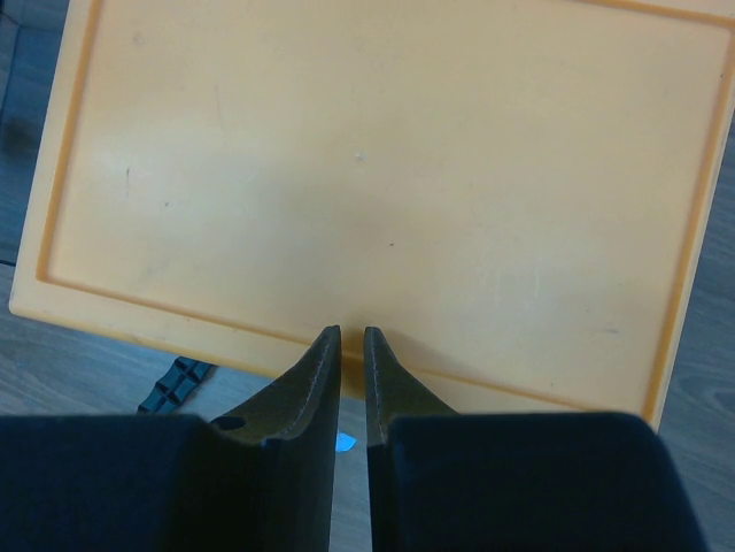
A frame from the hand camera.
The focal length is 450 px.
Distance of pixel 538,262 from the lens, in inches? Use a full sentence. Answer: Pixel 538,262 lies at roughly 6.0 in from the camera.
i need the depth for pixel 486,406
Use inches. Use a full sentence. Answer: The camera sees pixel 486,406 at a depth of 5.9 in.
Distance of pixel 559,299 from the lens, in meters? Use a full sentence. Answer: The estimated depth of pixel 559,299 from the camera is 0.151 m.
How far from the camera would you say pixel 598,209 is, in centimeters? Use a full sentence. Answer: From the lens, pixel 598,209 is about 15.0 cm away.
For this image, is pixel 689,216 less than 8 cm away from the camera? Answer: Nope.
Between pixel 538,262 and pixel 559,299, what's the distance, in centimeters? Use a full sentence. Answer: A straight line from pixel 538,262 to pixel 559,299 would be 1.4 cm long.
